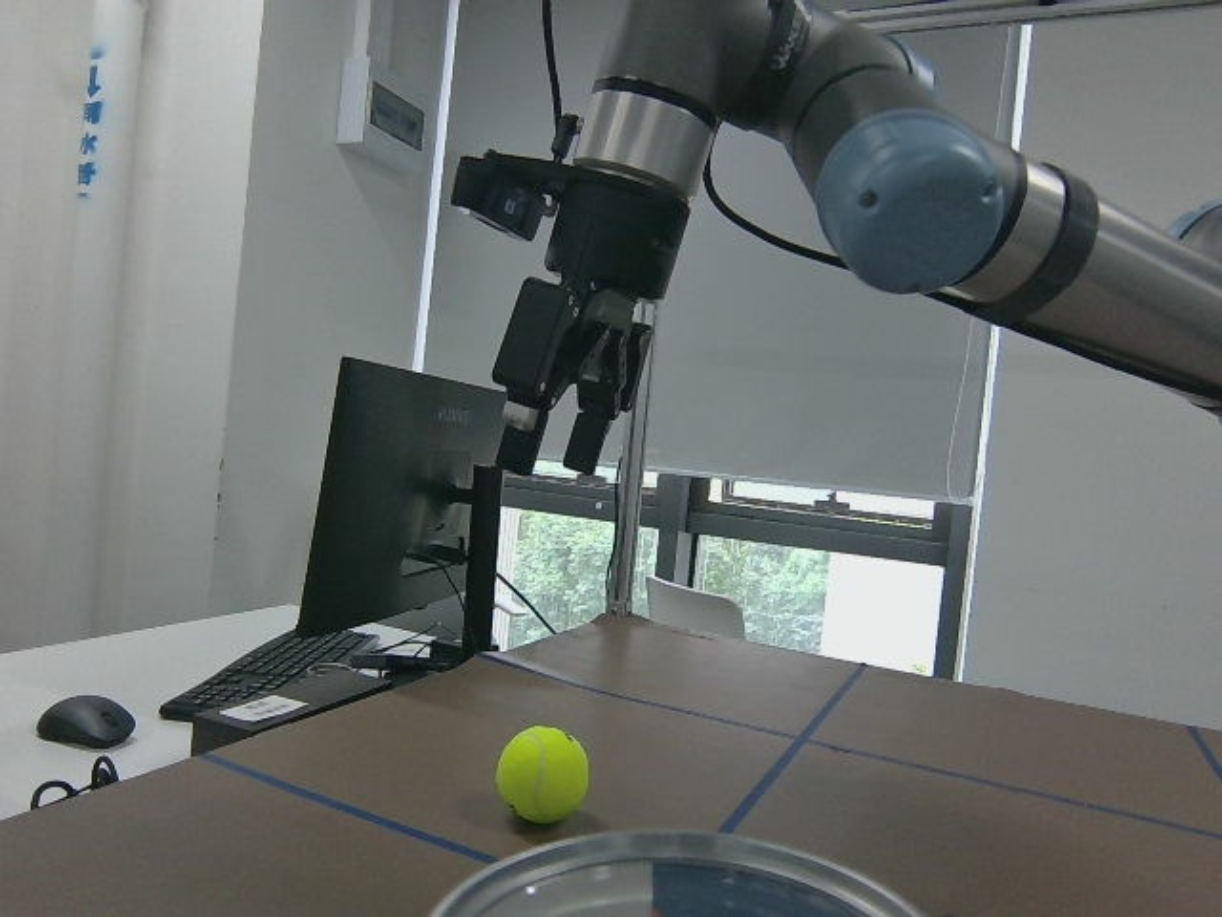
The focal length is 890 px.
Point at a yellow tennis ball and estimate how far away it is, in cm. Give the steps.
Pixel: (545, 765)
Opposite edges: (497, 774), (587, 774)
Apparent size = 587 - 497 = 90 px
Actual size ≈ 6.5 cm
Depth = focal length × actual size / apparent size = 890 × 6.5 / 90 = 64.3 cm
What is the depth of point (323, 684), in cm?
103.7
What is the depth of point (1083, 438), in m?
2.240
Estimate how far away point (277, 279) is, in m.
2.331
